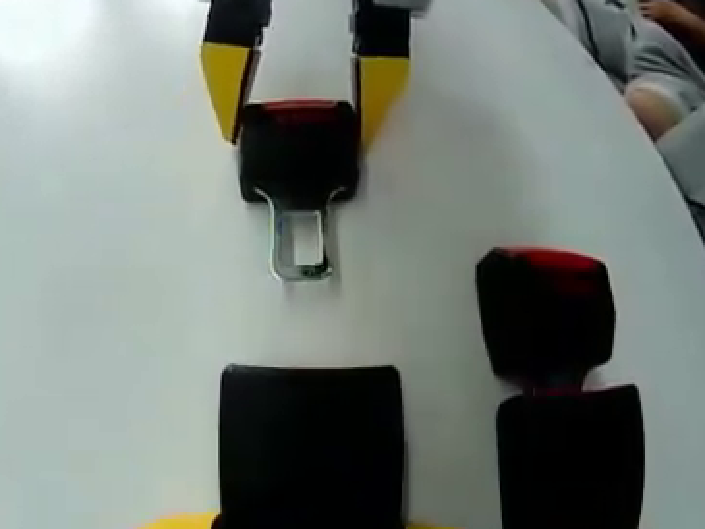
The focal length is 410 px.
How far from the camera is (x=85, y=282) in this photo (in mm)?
141

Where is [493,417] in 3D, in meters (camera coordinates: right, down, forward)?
(0.052, 0.053, 0.134)

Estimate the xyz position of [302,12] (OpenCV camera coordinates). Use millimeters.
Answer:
(-30, -187, 258)

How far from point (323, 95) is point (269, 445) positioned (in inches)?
6.97

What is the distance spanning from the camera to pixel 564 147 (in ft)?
0.70

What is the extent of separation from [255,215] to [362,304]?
57 mm

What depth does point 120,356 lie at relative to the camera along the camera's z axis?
129 millimetres

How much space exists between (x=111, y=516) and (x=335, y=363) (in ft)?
0.32

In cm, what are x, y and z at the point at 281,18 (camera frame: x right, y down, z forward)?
(-4.4, -17.8, 25.1)

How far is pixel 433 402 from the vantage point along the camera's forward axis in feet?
0.44

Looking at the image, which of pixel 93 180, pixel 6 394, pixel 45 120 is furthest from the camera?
pixel 45 120

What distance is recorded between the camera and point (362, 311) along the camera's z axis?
0.486ft

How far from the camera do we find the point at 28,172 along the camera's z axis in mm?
168

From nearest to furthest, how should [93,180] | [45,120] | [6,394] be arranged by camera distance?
[6,394], [93,180], [45,120]

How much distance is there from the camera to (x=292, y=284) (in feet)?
0.49

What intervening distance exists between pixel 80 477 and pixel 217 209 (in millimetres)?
119

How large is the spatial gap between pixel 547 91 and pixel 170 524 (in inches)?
12.07

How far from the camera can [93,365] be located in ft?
0.41

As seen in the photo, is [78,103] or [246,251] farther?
[78,103]

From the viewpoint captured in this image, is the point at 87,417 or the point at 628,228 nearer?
the point at 87,417

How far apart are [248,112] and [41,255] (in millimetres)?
113

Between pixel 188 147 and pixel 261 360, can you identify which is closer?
pixel 261 360

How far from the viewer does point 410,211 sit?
173 millimetres
